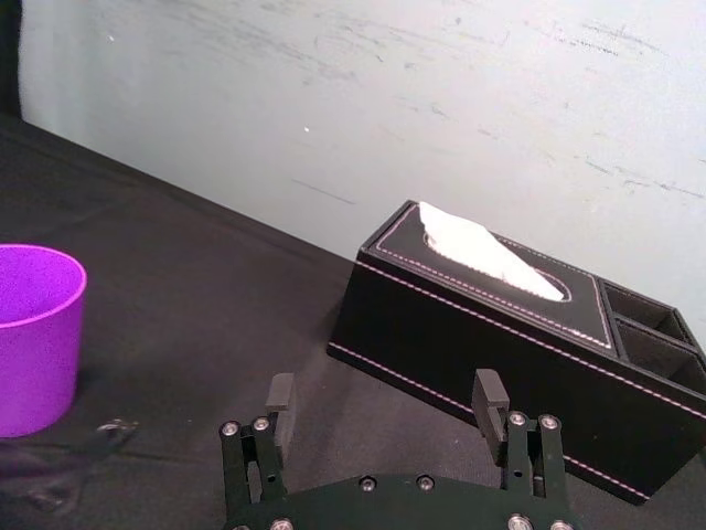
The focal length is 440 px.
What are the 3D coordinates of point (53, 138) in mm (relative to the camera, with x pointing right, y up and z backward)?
(-365, 160, -516)

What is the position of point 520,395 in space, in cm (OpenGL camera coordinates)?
(10.7, -8.1, -28.4)

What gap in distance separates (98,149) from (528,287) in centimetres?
89.4

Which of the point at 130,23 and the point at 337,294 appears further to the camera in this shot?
the point at 130,23

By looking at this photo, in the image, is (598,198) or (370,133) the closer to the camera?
(598,198)

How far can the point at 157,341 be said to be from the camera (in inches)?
11.65

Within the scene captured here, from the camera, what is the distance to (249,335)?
326mm

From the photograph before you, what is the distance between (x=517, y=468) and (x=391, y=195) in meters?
0.580

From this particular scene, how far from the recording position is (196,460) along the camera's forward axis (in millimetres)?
233

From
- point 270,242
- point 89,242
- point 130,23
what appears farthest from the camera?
point 130,23

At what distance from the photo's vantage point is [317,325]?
358 mm

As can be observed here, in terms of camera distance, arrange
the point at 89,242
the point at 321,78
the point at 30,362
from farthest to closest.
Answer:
the point at 321,78, the point at 89,242, the point at 30,362

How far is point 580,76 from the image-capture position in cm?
53.9

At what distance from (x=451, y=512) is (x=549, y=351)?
176 mm

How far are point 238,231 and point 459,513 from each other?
0.383 metres

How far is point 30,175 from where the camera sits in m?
0.434

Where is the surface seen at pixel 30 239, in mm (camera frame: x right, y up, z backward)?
(-266, 27, -350)

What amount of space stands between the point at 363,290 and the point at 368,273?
1.4 cm

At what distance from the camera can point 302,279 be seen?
1.337 feet

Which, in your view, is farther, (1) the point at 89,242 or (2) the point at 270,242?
(2) the point at 270,242

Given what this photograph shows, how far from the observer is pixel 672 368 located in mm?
303

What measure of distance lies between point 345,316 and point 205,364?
0.100m

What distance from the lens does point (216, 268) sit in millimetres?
386
